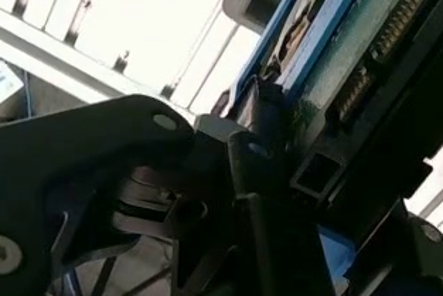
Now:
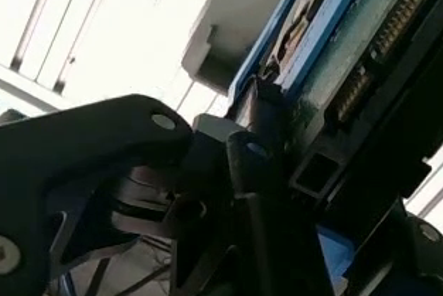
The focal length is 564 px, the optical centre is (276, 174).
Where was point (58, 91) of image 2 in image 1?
[70, 42]
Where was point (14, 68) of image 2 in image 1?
[17, 14]
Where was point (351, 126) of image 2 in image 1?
moved
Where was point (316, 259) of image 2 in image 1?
on the gripper
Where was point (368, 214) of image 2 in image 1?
moved
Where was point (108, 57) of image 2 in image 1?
[131, 0]
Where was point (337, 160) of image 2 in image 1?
moved
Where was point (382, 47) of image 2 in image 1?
on the gripper
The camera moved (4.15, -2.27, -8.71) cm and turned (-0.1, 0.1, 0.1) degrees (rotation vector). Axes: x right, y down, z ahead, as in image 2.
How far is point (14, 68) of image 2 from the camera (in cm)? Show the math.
Same point in image 1: (17, 14)
Lens distortion: small
With the camera's turn undone = (17, 14) rotated by (0.1, -0.1, -0.1) degrees = (15, 13)
Parallax in y = 13 - 68 = -55 px
Pixels from centre = 13 - 174 = -161 px
Depth = (focal length * move down - pixels from centre * move ahead) / parallax = (564 * (-2.27) - (-161) * (-8.71)) / (-55) = (-1280.28 - 1402.31) / (-55) = -2682.59 / (-55) = 48.8 cm
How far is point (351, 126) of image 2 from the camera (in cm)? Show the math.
Same point in image 1: it moved, so can't triangulate
Depth ~ 11.4 cm
